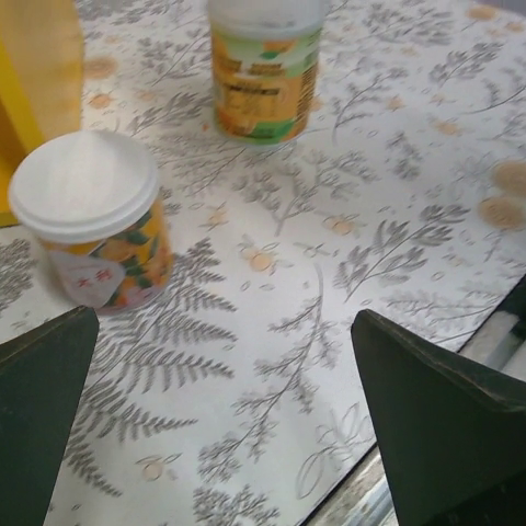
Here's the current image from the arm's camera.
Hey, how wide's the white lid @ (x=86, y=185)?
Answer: 0.065 m.
